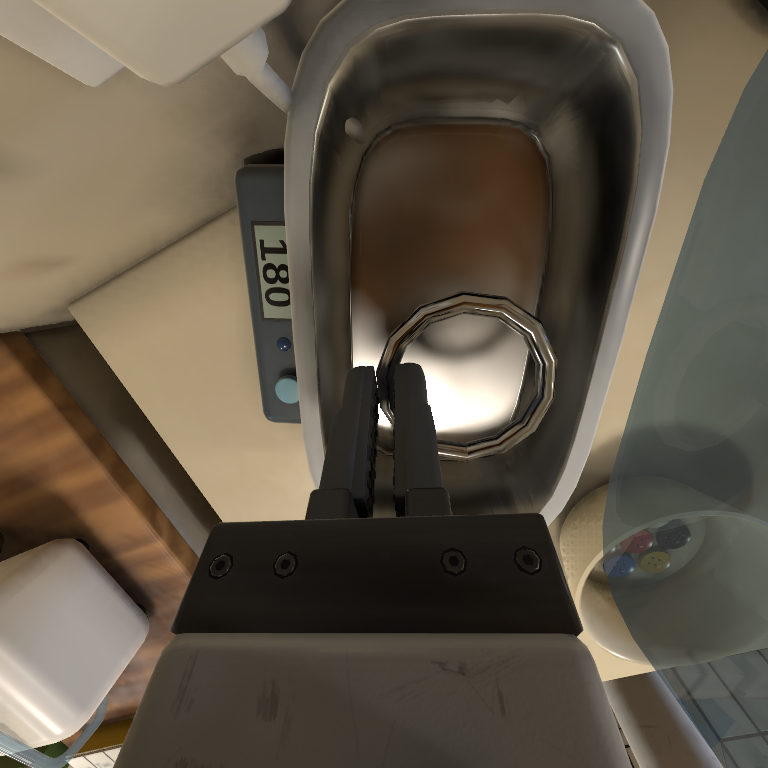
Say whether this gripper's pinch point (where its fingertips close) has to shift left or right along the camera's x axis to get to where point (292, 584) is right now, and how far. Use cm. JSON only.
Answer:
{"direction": "left", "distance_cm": 1.8}

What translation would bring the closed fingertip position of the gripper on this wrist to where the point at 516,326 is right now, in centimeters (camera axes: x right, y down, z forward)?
(4.6, -1.9, -1.3)

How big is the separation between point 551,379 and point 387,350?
0.062 meters

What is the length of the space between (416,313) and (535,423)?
6.3 centimetres

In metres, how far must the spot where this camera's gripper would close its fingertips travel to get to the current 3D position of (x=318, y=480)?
0.057

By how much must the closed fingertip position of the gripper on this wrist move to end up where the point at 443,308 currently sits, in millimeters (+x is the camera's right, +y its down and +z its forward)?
(20, -25, -14)

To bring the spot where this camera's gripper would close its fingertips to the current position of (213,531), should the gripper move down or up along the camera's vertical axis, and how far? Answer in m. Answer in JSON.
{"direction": "down", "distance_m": 0.032}

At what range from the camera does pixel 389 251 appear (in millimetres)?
161

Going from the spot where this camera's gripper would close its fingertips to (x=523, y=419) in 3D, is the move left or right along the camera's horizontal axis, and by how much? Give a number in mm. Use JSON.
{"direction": "right", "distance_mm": 54}

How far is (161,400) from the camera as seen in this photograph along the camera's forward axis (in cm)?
25.9

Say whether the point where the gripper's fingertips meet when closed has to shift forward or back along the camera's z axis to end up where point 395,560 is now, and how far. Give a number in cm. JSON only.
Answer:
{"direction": "back", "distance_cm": 6.9}

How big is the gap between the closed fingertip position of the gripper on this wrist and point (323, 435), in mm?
36

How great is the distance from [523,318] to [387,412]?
6.1cm

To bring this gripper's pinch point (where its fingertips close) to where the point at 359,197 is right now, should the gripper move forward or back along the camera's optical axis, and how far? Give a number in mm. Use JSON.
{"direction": "forward", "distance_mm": 24}

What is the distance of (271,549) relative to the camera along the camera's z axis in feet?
0.216

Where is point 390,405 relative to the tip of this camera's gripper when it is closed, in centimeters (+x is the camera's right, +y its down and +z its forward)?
(0.2, 1.0, 0.1)

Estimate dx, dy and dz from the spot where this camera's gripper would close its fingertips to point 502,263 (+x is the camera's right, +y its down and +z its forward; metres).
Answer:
(0.056, -0.056, 0.029)

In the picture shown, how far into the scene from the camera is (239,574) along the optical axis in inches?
2.47

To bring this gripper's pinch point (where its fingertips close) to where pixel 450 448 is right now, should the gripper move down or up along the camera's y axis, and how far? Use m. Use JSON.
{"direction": "down", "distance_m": 0.028}

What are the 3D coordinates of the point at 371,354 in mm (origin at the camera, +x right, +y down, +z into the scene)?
(-7, -16, 181)
